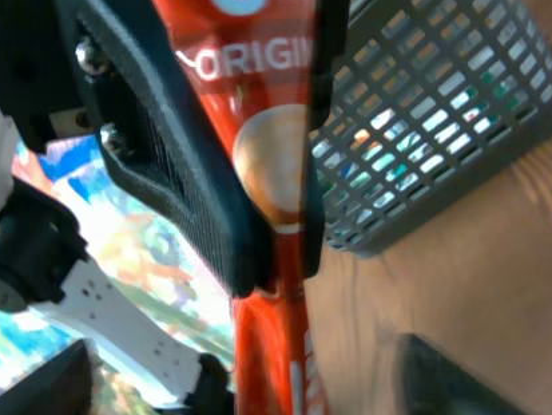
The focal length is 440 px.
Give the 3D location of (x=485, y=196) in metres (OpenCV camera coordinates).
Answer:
(0.253, -0.014, 0.548)

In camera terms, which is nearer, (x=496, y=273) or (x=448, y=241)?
(x=496, y=273)

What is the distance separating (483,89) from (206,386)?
1.454ft

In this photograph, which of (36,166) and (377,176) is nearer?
(377,176)

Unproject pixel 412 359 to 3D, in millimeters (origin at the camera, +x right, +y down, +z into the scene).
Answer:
(27, 31, 89)

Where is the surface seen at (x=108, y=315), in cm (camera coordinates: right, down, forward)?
(-16.4, 10.5, 41.0)

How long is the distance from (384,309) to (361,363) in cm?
7.3

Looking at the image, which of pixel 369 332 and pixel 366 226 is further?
pixel 366 226

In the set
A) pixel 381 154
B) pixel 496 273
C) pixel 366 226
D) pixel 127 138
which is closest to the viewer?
pixel 127 138

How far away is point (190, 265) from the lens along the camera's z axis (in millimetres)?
1166

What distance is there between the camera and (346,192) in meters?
0.557

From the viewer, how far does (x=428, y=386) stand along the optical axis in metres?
0.079

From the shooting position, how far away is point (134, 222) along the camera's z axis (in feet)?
3.608

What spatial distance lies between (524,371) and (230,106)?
419 mm

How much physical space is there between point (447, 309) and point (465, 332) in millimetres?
38

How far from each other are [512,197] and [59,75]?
20.25 inches

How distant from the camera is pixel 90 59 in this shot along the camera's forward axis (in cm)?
9.3

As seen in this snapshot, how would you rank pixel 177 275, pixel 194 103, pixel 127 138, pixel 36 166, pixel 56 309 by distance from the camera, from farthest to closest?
pixel 177 275 > pixel 36 166 > pixel 56 309 > pixel 127 138 > pixel 194 103

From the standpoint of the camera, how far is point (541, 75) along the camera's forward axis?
0.485 metres

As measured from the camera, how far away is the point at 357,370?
52.8 centimetres

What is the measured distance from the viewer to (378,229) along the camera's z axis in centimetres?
60.1

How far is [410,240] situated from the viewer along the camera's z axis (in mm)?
602

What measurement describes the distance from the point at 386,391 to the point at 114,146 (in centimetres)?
45.5
